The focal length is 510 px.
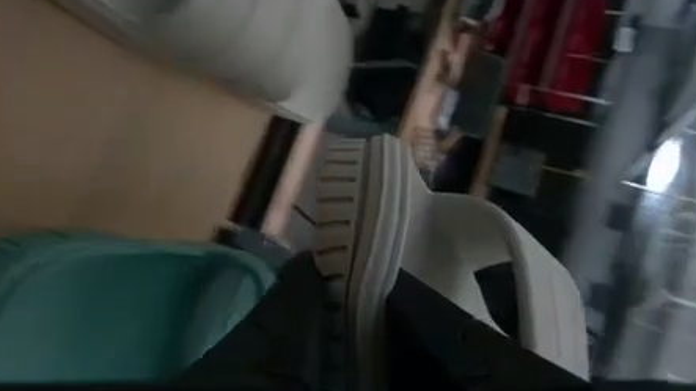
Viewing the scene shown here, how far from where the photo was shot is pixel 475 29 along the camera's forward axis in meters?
2.56

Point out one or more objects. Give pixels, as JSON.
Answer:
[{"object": "grey slide", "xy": [417, 244]}]

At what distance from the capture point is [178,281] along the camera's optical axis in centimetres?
24.7

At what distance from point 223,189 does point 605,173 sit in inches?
184.44

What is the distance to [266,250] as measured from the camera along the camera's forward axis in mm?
623

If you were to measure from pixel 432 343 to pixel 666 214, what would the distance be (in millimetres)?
4761

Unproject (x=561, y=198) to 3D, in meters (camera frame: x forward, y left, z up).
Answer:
(4.511, -1.792, -0.026)

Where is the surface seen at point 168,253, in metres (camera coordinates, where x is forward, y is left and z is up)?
(0.220, 0.080, -0.026)

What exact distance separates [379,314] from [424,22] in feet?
9.76

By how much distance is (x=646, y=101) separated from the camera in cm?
441.4

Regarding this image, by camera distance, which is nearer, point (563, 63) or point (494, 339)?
point (494, 339)

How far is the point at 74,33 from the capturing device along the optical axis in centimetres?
18.6

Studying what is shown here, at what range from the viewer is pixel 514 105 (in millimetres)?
4610

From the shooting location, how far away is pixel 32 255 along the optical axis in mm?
147

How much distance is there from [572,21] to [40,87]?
497.8 centimetres

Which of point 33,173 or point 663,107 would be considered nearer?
point 33,173

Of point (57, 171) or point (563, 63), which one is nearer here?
point (57, 171)

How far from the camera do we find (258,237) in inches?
24.94
